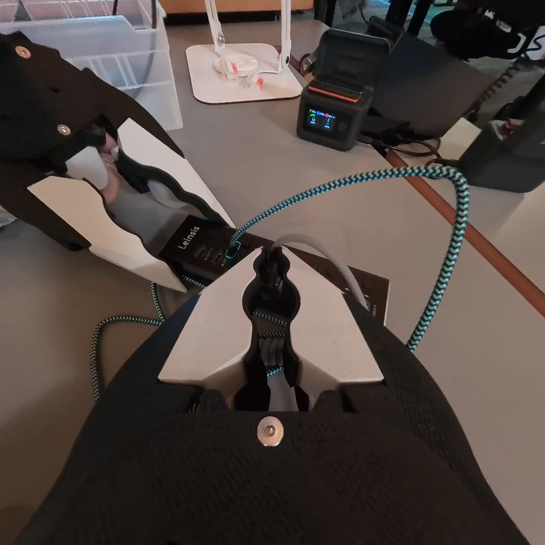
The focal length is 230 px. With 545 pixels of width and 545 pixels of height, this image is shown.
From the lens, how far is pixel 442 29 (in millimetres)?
1579

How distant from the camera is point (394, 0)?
139.8cm

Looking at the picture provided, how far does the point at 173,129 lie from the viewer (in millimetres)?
293

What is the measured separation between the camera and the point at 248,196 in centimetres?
23.7

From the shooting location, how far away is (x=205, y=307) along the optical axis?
0.296ft

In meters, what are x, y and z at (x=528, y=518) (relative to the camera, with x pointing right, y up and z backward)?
(0.136, -0.130, -0.121)

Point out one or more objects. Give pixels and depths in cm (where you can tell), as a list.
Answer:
- grey cable (321, 250)
- clear plastic bin (118, 59)
- brown strip (486, 250): 21.4 cm
- small screen (324, 118): 26.3 cm
- teal braided cable (383, 176)

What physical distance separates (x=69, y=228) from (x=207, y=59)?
17.44 inches

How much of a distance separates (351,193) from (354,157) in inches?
2.64

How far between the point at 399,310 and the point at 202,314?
157 mm

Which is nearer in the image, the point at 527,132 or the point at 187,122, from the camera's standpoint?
the point at 527,132

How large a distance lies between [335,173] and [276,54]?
1.131ft

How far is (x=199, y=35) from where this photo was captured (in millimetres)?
473

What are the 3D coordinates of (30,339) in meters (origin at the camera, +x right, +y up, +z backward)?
(-0.165, -0.046, -0.156)

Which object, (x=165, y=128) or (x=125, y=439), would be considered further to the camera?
(x=165, y=128)

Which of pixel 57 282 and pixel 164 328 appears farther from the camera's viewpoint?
pixel 57 282

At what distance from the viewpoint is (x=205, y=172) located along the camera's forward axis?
0.253m

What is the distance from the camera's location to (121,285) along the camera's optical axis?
0.588ft
